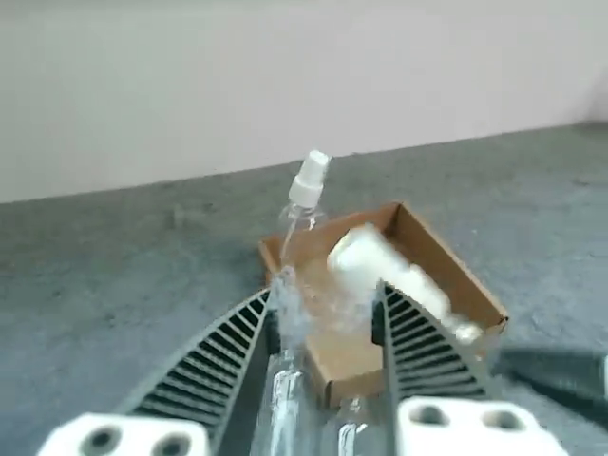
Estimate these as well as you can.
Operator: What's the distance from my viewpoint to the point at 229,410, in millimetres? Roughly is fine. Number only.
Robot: 84
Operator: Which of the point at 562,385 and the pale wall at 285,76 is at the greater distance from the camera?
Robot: pale wall at 285,76
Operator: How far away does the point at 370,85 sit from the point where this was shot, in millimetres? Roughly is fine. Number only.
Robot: 504
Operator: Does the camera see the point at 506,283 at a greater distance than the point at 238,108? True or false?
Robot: False
